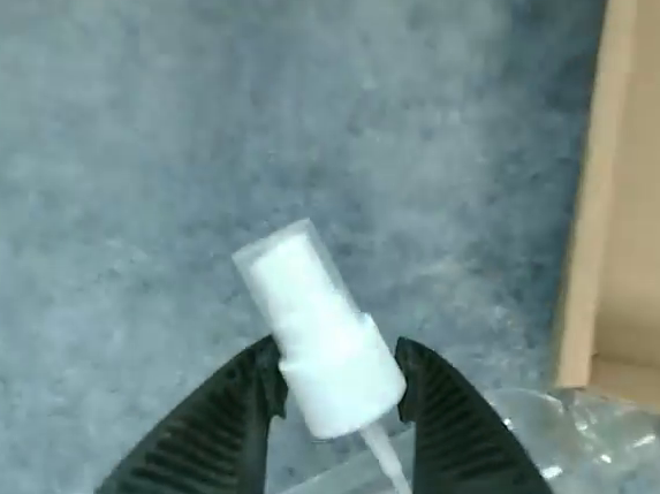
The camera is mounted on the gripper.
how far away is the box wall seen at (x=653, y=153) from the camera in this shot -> 13.0cm from the camera.
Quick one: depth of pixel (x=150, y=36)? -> Depth: 19.4cm.
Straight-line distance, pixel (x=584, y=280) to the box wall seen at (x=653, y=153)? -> The distance is about 5.1cm.
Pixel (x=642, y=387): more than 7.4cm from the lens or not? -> yes
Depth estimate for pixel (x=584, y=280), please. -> Depth: 10.3cm.
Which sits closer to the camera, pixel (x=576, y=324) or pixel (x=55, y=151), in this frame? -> That's pixel (x=576, y=324).
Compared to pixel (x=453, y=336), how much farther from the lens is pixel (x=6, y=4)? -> Around 7.3cm, I think.
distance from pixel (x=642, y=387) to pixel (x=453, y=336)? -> Looks like 5.0cm.
